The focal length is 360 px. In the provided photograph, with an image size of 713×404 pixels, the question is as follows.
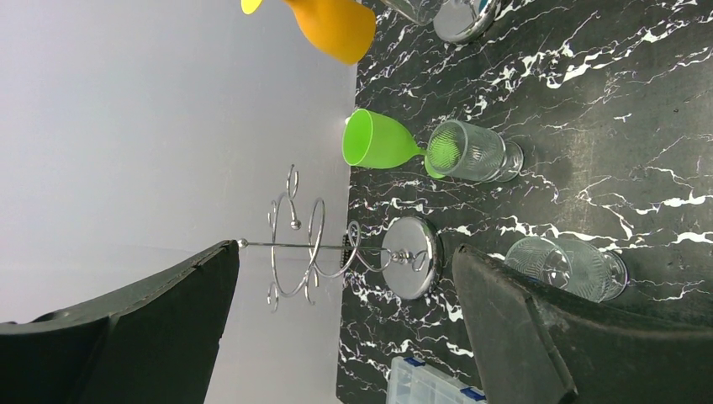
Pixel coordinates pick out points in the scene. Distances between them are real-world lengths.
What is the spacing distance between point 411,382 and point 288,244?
364 mm

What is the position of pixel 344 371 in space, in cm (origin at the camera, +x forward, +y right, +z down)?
(80.7, -1.2, 37.0)

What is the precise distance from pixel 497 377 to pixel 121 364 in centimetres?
9.8

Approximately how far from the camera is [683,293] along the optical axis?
32.5cm

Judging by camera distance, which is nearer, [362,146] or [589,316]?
[589,316]

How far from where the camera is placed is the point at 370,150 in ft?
1.644

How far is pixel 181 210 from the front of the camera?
2.256 feet

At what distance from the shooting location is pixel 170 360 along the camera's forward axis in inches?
3.70

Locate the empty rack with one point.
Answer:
[336, 247]

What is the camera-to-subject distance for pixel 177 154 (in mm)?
689

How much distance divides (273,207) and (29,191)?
40.4 centimetres

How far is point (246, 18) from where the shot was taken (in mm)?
767

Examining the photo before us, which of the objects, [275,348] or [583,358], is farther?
[275,348]

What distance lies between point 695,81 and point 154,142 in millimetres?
760

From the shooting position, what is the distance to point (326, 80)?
85.9 centimetres

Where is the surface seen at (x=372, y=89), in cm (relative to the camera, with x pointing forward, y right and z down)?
(82.6, 5.1, -26.3)

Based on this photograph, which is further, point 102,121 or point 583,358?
point 102,121

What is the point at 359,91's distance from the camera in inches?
34.33
